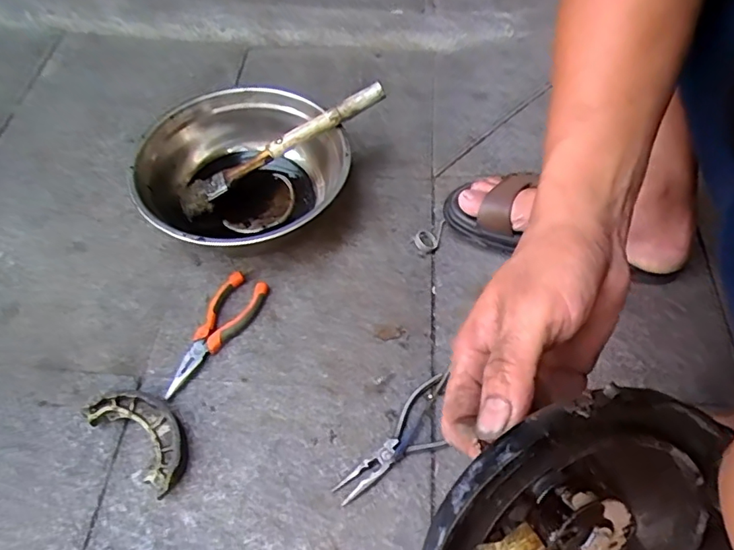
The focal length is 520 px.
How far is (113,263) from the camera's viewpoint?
0.612 meters

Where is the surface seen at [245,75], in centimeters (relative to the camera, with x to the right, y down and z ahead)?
(-18.9, -31.1, 81.6)

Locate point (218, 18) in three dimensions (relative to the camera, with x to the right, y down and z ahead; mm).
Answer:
(-236, -407, 833)

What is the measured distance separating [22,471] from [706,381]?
66.0 cm

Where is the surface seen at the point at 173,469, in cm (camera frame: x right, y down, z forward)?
(-17.3, 17.4, 46.9)

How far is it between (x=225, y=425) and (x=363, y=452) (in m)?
0.138

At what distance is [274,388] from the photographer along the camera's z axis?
535mm

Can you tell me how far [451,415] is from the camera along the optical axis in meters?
0.254

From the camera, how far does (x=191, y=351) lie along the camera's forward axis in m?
0.547

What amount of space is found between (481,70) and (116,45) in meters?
0.566

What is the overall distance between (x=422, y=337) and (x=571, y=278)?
335 mm

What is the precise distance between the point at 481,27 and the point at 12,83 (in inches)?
29.12

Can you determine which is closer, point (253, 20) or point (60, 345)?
point (60, 345)

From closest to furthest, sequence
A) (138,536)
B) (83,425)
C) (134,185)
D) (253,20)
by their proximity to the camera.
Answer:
(138,536) → (83,425) → (134,185) → (253,20)

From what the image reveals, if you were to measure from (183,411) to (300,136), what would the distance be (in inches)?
13.18

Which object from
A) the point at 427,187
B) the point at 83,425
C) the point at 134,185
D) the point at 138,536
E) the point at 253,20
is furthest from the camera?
the point at 253,20

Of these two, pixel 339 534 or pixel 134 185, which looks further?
pixel 134 185

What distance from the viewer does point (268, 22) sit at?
0.829 metres

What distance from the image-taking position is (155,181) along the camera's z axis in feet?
2.066

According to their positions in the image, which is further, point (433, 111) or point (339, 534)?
point (433, 111)

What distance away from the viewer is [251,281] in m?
0.606

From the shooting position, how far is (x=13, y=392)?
525 mm

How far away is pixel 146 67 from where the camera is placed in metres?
0.800
